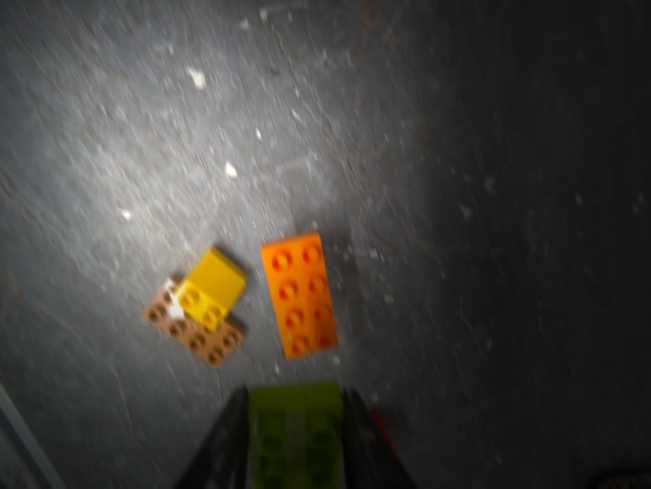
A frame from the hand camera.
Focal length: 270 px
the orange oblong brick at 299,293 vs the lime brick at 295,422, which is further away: The orange oblong brick, I'd say.
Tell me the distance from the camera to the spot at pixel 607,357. Estimated at 10.6 inches.
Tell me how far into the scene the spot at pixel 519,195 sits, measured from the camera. The depth is 8.4 inches.
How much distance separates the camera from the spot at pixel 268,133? 6.6 inches from the camera.
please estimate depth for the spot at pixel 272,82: Roughly 6.4 inches.
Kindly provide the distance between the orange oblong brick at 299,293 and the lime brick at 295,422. About 2.7 inches.
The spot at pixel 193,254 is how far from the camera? Close to 6.9 inches.
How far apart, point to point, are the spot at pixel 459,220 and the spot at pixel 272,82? Roughly 6.1 inches.
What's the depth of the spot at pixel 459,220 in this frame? Estimated at 8.2 inches.
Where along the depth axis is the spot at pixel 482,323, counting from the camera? 9.2 inches.
